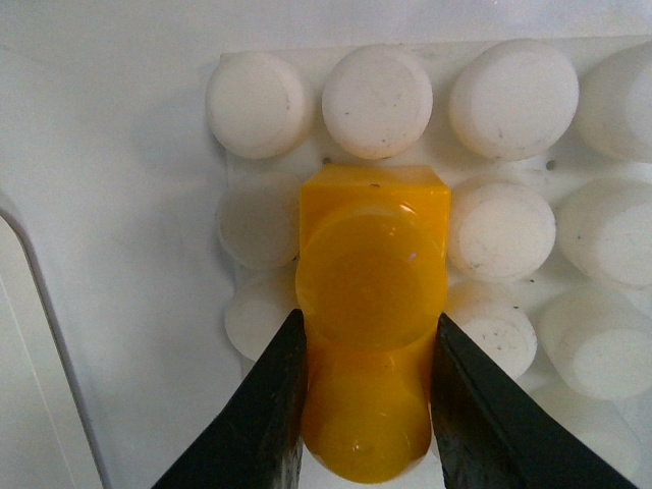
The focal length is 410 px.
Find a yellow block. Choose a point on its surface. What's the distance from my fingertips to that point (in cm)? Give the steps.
Where the fingertips would meet: pixel (366, 324), depth ≈ 10.2 cm
Yellow block: pixel (372, 284), depth ≈ 7.6 cm
Ahead = object depth − fingertip depth = 7.6 − 10.2 = -2.6 cm
Right of the fingertips ≈ -0.2 cm
Down from the fingertips ≈ -1.2 cm
Straight-line distance = √(ahead² + right² + down²) = √((-2.6)² + (-0.2)² + (-1.2)²) = 2.9 cm
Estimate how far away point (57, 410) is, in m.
0.181
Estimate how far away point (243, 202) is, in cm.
11.6
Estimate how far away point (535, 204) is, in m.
0.104
